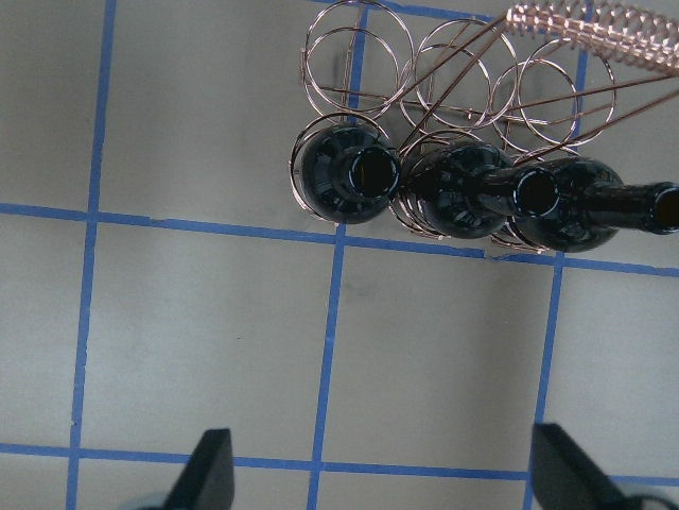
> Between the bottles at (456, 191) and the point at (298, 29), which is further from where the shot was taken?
The point at (298, 29) is more distant.
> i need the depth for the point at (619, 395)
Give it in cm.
Its depth is about 54.1 cm.
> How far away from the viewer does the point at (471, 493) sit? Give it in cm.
It's about 53.3 cm away.
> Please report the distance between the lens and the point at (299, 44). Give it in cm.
48.5 cm, roughly.
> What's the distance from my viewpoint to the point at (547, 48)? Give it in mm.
Its depth is about 504 mm.
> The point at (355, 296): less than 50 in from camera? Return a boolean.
true
